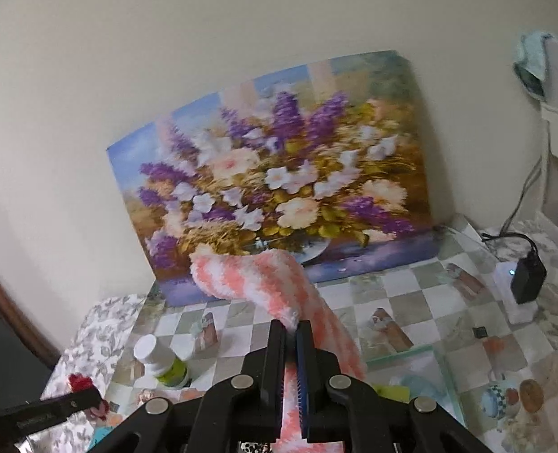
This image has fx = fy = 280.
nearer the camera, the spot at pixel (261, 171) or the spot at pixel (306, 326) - the spot at pixel (306, 326)
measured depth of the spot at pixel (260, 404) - 7 cm
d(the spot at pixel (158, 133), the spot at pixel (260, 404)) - 52 cm
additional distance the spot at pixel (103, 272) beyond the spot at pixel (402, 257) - 23 cm
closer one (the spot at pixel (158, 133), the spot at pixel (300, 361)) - the spot at pixel (300, 361)
